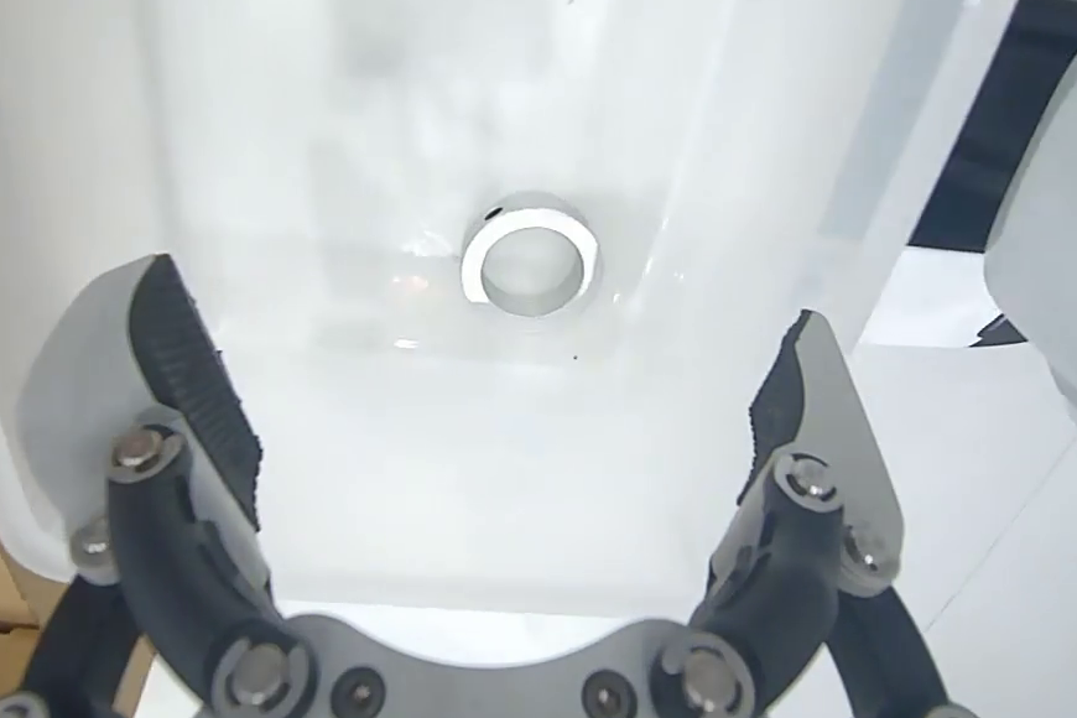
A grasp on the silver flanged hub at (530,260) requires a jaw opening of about 4.6 centimetres.
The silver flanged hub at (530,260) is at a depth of 20.9 centimetres.
